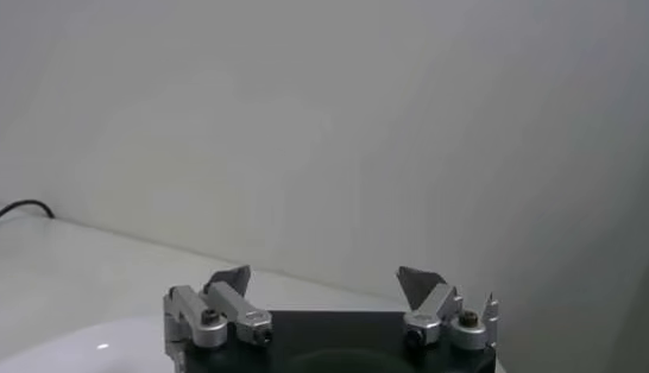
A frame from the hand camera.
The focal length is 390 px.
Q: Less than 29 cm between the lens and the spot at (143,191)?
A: no
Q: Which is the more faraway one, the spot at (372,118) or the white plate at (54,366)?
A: I'd go with the spot at (372,118).
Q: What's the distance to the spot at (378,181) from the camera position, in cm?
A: Looks like 52.9 cm.
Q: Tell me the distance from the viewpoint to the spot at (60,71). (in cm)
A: Looks like 54.1 cm.
